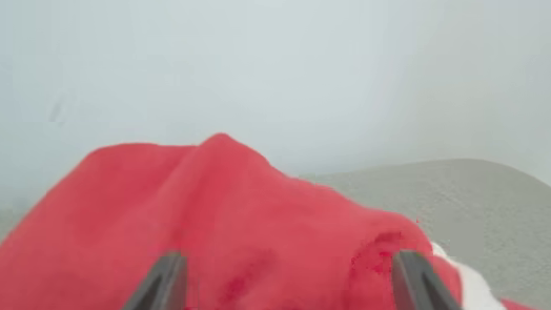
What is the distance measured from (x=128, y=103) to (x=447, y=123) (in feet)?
1.473

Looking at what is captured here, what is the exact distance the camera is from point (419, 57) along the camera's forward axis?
2.116 ft

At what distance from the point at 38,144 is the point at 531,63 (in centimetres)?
66.8

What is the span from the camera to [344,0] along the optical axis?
21.94 inches

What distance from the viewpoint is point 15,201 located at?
18.19 inches

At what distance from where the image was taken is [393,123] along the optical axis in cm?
67.4

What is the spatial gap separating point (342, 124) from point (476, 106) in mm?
237

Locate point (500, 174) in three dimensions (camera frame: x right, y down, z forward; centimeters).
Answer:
(25.6, 2.2, 57.5)

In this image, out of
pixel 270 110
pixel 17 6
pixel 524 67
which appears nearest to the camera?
pixel 17 6

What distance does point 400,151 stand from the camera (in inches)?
27.67

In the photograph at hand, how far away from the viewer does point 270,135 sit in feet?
1.920

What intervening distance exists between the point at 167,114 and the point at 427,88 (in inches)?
13.71

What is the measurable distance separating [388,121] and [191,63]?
28.3cm

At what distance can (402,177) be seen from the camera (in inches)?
19.39

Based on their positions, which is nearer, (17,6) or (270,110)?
(17,6)

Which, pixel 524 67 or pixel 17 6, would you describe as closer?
pixel 17 6

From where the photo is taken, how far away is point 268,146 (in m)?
0.589

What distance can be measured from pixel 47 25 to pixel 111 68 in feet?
0.201

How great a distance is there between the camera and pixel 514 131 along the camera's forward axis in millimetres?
817

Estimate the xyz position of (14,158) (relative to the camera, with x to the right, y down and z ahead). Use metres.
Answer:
(-0.229, 0.003, 0.448)

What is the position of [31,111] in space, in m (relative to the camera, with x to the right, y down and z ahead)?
(-0.208, -0.036, 0.441)

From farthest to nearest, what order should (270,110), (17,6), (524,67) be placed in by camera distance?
(524,67), (270,110), (17,6)
